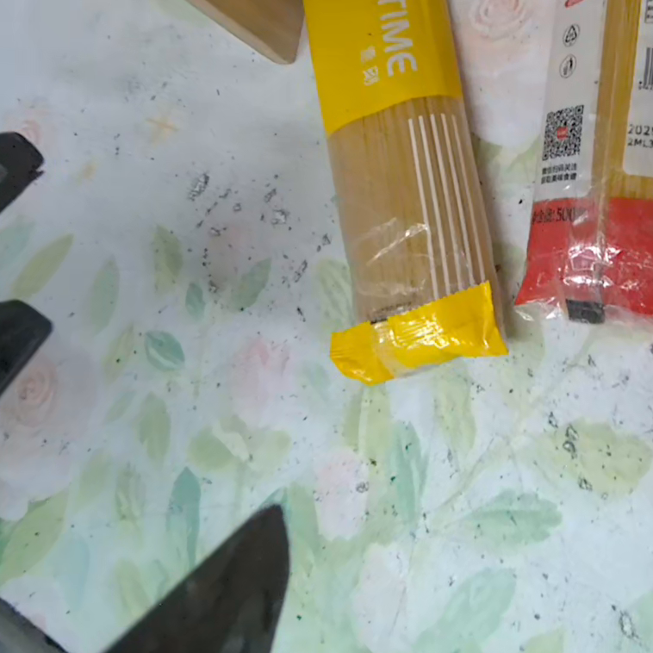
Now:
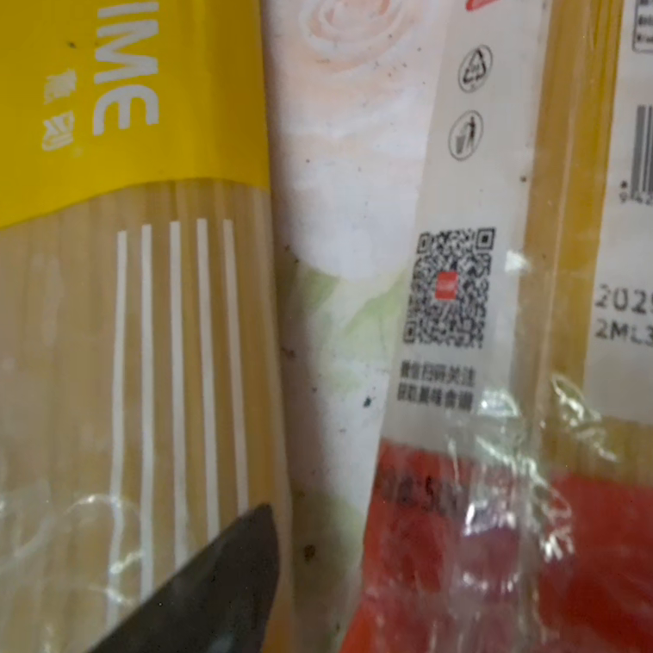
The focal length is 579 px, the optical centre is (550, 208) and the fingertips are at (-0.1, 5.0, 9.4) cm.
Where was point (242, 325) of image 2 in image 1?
[465, 163]
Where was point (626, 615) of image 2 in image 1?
[643, 249]
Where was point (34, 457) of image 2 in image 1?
[388, 211]
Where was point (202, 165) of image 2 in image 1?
[438, 89]
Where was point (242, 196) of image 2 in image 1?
[456, 104]
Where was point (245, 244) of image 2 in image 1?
[461, 127]
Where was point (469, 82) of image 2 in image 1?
[568, 41]
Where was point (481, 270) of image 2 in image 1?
[578, 123]
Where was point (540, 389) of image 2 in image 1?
[604, 167]
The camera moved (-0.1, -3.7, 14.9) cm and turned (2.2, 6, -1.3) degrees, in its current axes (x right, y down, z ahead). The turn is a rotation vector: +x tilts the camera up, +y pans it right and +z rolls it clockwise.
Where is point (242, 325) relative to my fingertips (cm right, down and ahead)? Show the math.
In image 1: (465, 163)
Lens distortion: small
Without the rotation = (465, 163) rotated by (-2.2, -6, 1.3) degrees = (403, 182)
Shift in x = 403 - 242 = 161 px
Pixels from centre = 403 - 550 = -147 px
Depth = (focal length · move right - pixels from centre · move ahead) / shift = (579 · (-0.1) - (-147) · 14.9) / 161 = (-57.9 - (-2190.3)) / 161 = 2132.4 / 161 = 13.2 cm
Right of the camera ≈ -7.0 cm
Down from the camera ≈ 2.5 cm
From the fingertips = (right, down, depth) - fingertips = (-7.0, 2.5, 13.2) - (-0.1, 5.0, 9.4) = (-6.9, -2.5, 3.8) cm
Between the fingers? no
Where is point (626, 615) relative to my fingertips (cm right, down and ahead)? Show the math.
In image 1: (643, 249)
Lens distortion: small
Without the rotation = (643, 249) rotated by (-2.2, -6, 1.3) degrees = (581, 272)
Shift in y = 272 - 615 = -343 px
Pixels from centre = 272 - 208 = 64 px
Depth = (focal length · move down - pixels from centre · move ahead) / shift = (579 · (-3.7) - 64 · 14.9) / (-343) = (-2142.3 - 953.6) / (-343) = -3095.9 / (-343) = 9.0 cm
Right of the camera ≈ 1.2 cm
Down from the camera ≈ 5.9 cm
From the fingertips = (right, down, depth) - fingertips = (1.2, 5.9, 9.0) - (-0.1, 5.0, 9.4) = (1.3, 0.9, -0.4) cm
Between the fingers? yes
